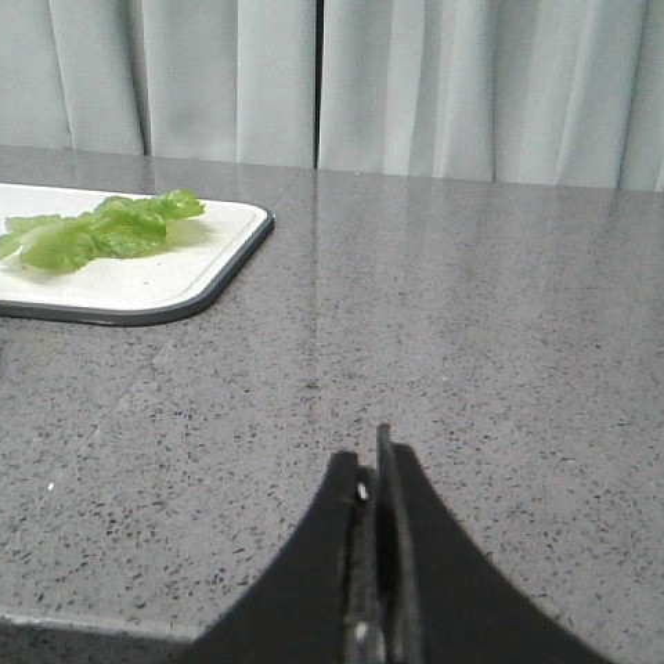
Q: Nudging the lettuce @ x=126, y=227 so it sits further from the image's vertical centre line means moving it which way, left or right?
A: Left.
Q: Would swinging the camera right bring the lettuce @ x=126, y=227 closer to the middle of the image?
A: No.
